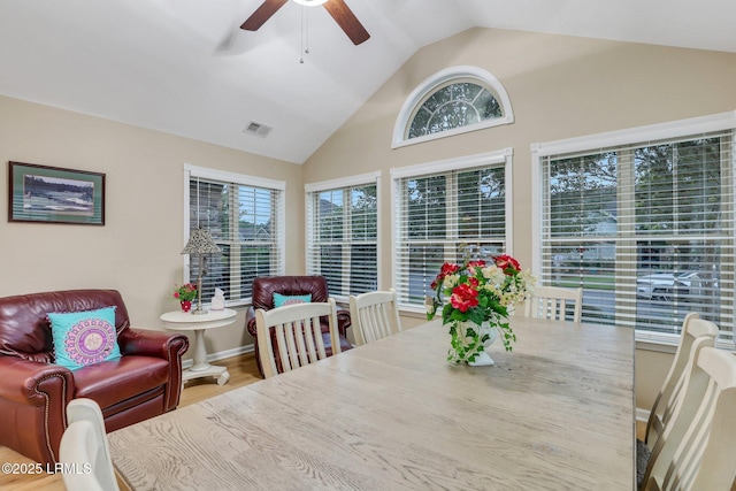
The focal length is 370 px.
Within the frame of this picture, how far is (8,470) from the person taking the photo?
2230 mm

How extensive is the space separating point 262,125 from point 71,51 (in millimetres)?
1845

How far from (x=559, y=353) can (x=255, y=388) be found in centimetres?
138

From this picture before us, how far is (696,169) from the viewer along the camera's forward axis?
9.00 feet

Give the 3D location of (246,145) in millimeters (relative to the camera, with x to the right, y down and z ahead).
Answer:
(-1503, -1240, 4543)

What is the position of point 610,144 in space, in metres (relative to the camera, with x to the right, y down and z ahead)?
(1.97, -0.82, 2.98)

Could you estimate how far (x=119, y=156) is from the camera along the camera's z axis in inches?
140

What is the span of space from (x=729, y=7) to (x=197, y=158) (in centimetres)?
455

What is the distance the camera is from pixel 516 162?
344 centimetres

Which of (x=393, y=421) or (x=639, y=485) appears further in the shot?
(x=639, y=485)

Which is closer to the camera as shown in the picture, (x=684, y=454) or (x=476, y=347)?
(x=684, y=454)

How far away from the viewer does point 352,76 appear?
4.16m

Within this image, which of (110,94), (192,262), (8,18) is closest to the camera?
(8,18)

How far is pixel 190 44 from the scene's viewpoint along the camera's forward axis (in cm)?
312

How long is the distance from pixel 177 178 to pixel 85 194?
2.83 ft

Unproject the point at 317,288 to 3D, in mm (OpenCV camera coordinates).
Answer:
(-628, 534, 4605)

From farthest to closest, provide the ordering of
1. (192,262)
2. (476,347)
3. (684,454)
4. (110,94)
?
(192,262), (110,94), (476,347), (684,454)

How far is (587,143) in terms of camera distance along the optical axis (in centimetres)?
307

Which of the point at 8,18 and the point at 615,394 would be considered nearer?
the point at 615,394

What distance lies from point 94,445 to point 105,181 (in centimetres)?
362

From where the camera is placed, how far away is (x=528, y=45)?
11.2 ft

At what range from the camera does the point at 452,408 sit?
3.76 ft

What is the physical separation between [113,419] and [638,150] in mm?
4367
